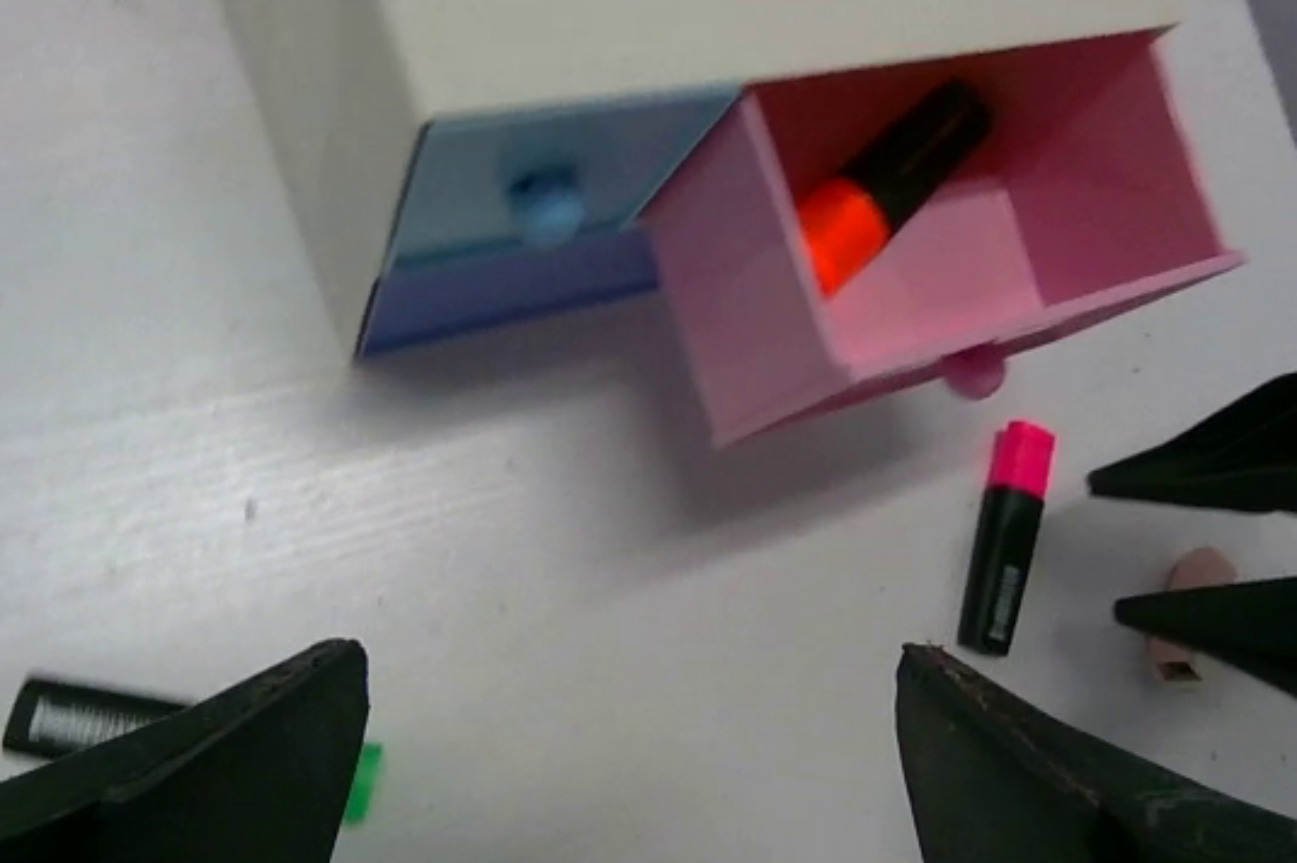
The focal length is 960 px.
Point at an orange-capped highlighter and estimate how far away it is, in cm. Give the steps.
Location: (849, 219)
Edge pixels: (861, 150), (915, 209)
Span in pixels = sqrt((915 - 861)^2 + (209 - 150)^2) = 80 px
True span: about 2.5 cm
Depth = focal length * true span / span in pixels = 960 * 2.5 / 80 = 30.0 cm
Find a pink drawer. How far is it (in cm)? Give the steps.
Location: (1075, 219)
Edge pixels: (665, 288), (1178, 128)
Span in pixels = sqrt((1178 - 665)^2 + (288 - 128)^2) = 537 px
True span: about 16.2 cm
Depth = focal length * true span / span in pixels = 960 * 16.2 / 537 = 29.0 cm
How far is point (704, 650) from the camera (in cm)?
36.9
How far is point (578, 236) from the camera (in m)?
0.279
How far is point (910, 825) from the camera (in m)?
0.395
